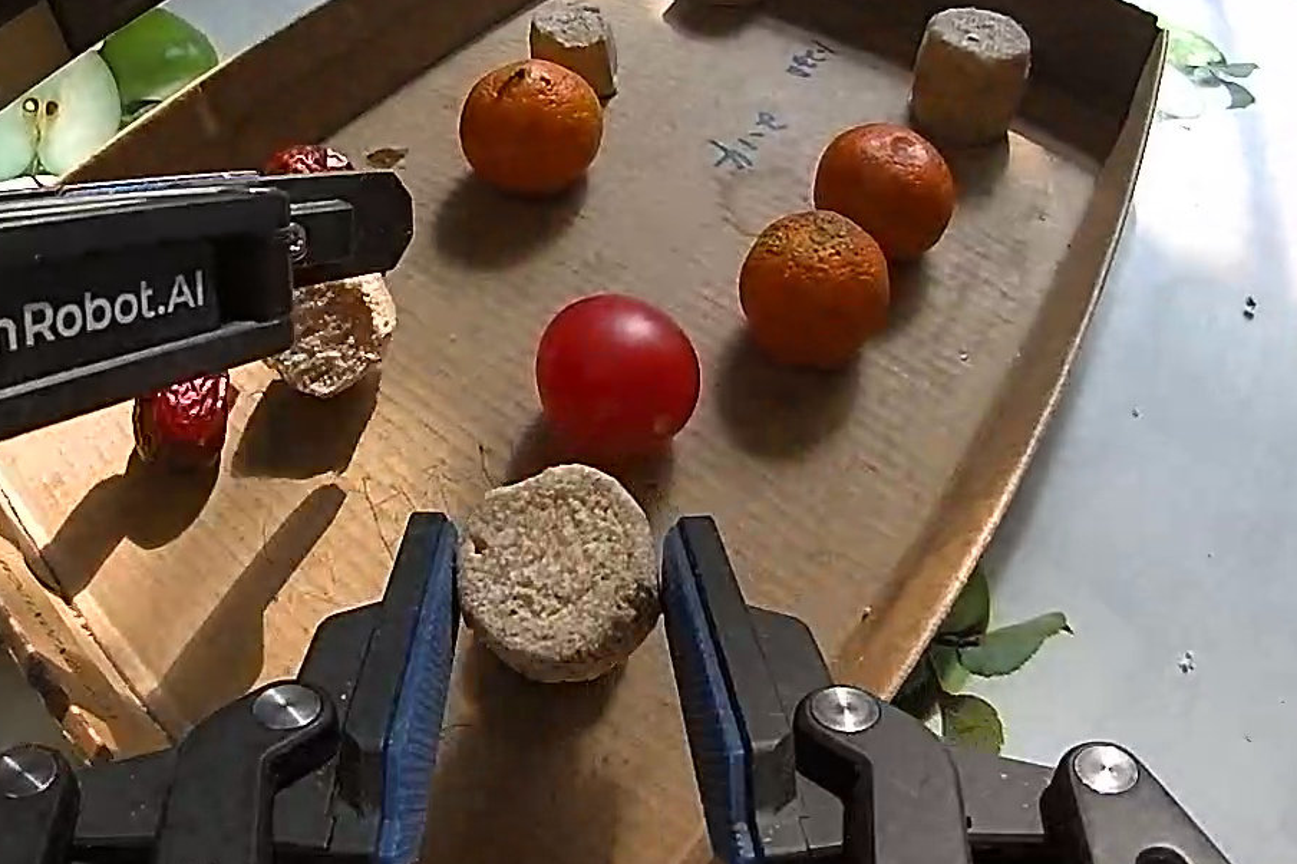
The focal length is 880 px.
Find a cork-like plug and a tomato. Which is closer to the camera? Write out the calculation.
Cork-like plug: at (558, 589), depth ≈ 11.3 cm
Tomato: at (616, 375), depth ≈ 15.3 cm
Comparison: 11.3 < 15.3
Answer: cork-like plug
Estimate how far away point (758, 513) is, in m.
0.160
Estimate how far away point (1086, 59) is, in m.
0.223
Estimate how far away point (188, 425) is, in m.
0.167
